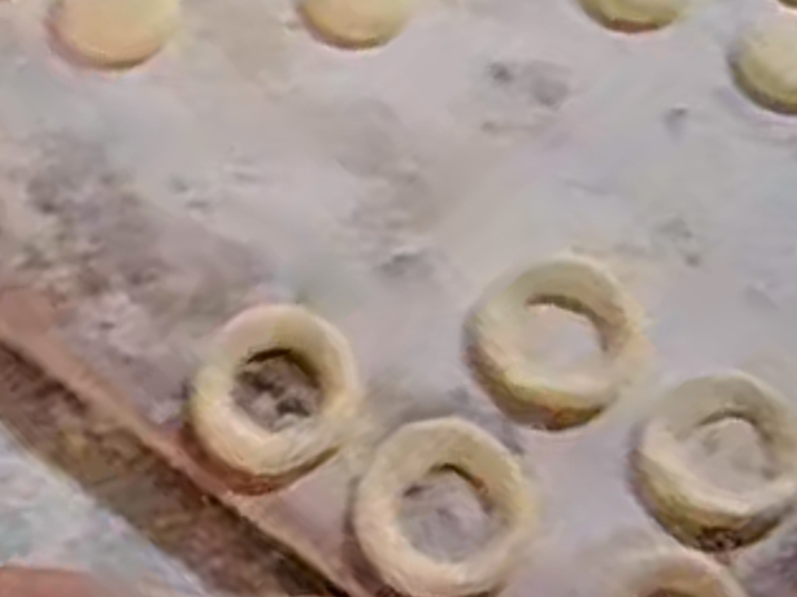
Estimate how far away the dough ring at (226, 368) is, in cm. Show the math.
Edge pixels: (270, 303), (270, 490)
Physical span ≈ 7.0 cm
Span in pixels = 490 − 303 = 187 px
Focal length ≈ 1600 px
Distance from the camera = focal length × physical span ÷ span in pixels = 1600 × 7.0 ÷ 187 = 59.9 cm
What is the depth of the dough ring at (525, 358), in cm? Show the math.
Edge pixels: (464, 339), (644, 339)
Physical span ≈ 6.9 cm
Span in pixels = 644 − 464 = 180 px
Distance from the camera = focal length × physical span ÷ span in pixels = 1600 × 6.9 ÷ 180 = 61.3 cm
